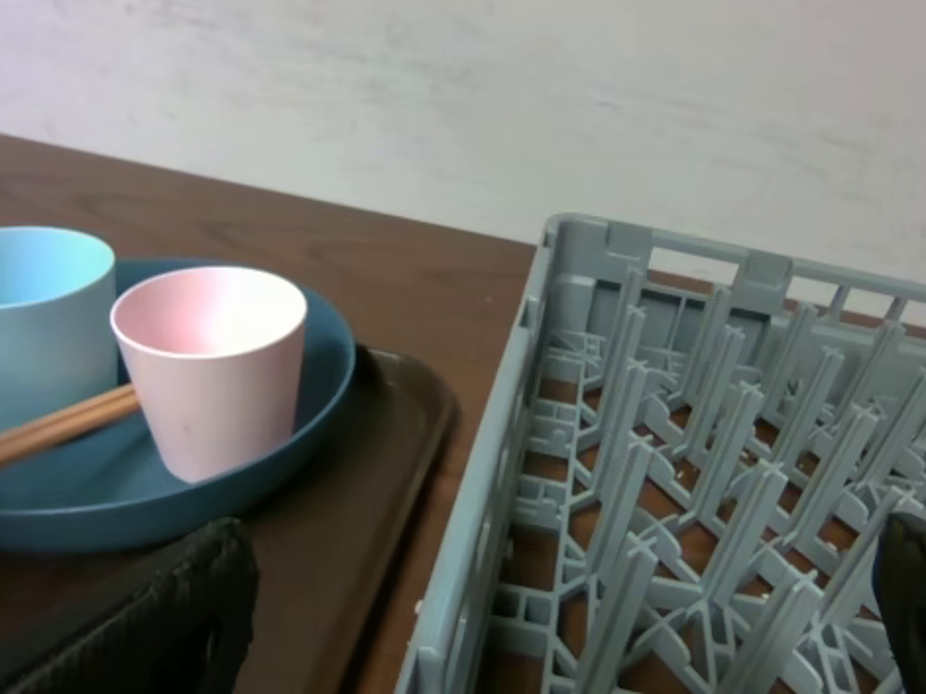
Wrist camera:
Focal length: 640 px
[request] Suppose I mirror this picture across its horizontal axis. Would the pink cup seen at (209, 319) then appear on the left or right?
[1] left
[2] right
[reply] 1
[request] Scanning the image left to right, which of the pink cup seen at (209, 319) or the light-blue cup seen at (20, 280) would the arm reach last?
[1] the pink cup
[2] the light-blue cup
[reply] 1
